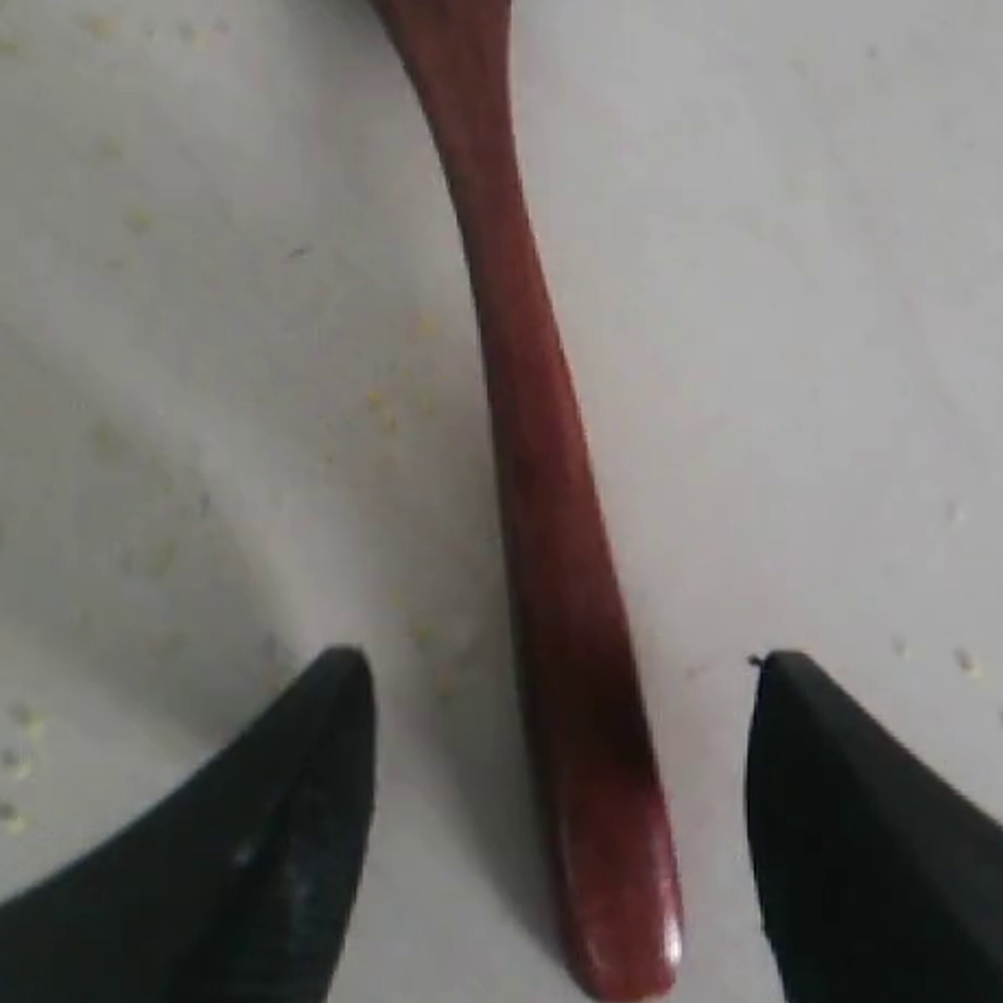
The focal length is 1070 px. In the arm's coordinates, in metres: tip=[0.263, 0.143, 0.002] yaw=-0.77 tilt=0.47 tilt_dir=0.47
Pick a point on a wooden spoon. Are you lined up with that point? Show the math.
Wooden spoon: pixel (442, 9)
Spot straight below the gripper: (559, 717)
Error right in the picture ≈ -0.016 m
Error up in the picture ≈ 0.084 m
Picture right, in the arm's axes = (cos(yaw), sin(yaw)) = (cos(-0.77), sin(-0.77)) = (0.718, -0.696)
Picture up, in the arm's axes = (-sin(yaw), cos(yaw)) = (0.696, 0.718)
Move = error right × picture right + error up × picture up = -0.016 × (0.718, -0.696) + 0.084 × (0.696, 0.718) = (0.047, 0.071) m
Goal = tip + move = (0.263, 0.143) + (0.047, 0.071) = (0.310, 0.214) m
Distance to move = √(0.047² + 0.071²) = 0.085 m
Lined up (within 0.02 m)? 0.085 ≥ 0.02, so no
